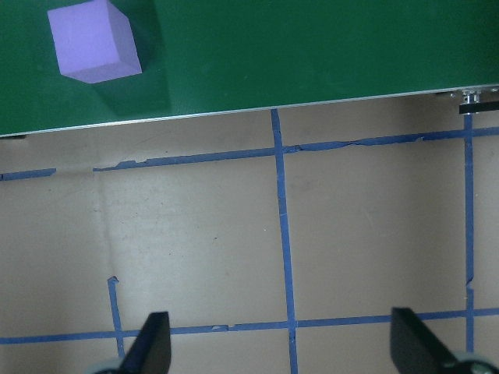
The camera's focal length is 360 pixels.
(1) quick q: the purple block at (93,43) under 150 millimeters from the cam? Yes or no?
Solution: no
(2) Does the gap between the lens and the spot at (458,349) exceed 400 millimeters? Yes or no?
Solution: yes
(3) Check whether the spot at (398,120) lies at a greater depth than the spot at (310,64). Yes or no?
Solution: yes
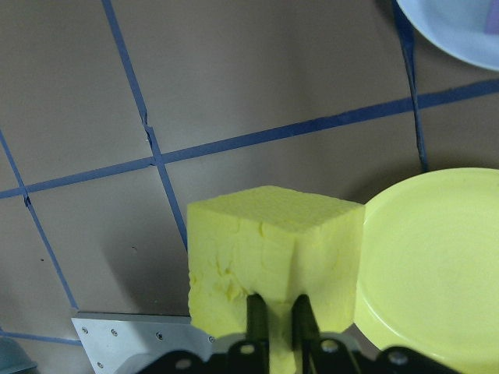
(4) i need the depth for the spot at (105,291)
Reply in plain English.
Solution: About 482 millimeters from the camera.
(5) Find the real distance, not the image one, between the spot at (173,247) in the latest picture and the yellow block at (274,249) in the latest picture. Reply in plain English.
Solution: I get 280 millimeters.
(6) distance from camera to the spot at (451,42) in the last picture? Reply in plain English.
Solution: It's roughly 231 millimeters from the lens.
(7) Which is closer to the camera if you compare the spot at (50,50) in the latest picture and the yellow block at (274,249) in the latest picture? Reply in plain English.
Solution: Closer: the yellow block at (274,249) in the latest picture
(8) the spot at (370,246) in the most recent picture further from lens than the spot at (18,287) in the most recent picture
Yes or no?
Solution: no
